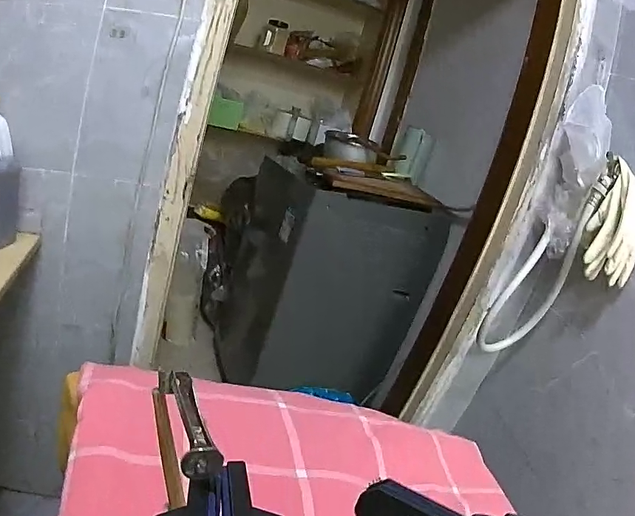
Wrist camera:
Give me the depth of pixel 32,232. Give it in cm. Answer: The camera is 68.7 centimeters from pixel 32,232.
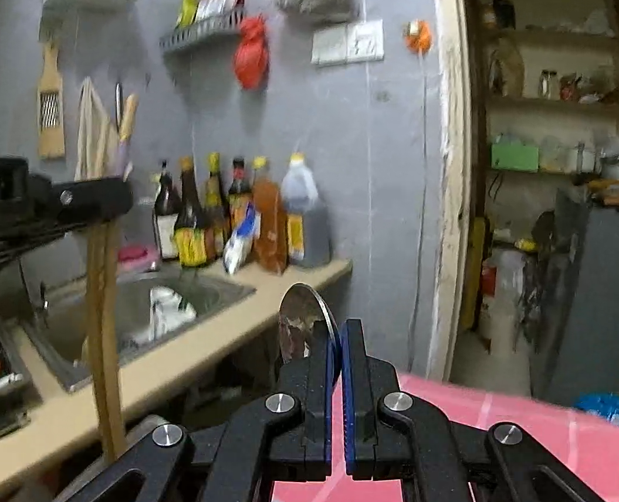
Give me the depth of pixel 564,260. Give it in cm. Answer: The camera is 103.0 centimeters from pixel 564,260.
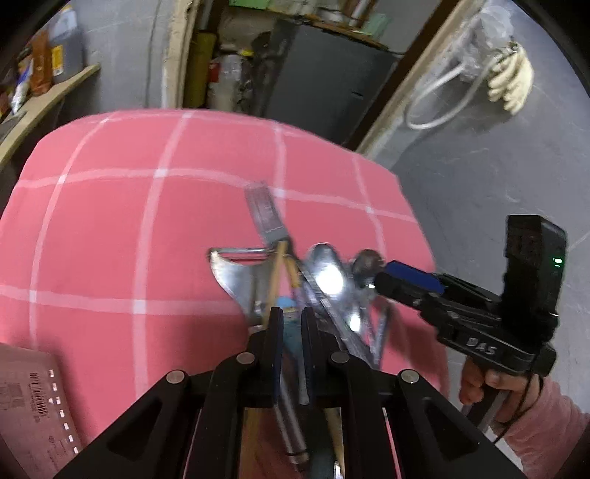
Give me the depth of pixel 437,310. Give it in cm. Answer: The camera is 11.7 centimeters from pixel 437,310.
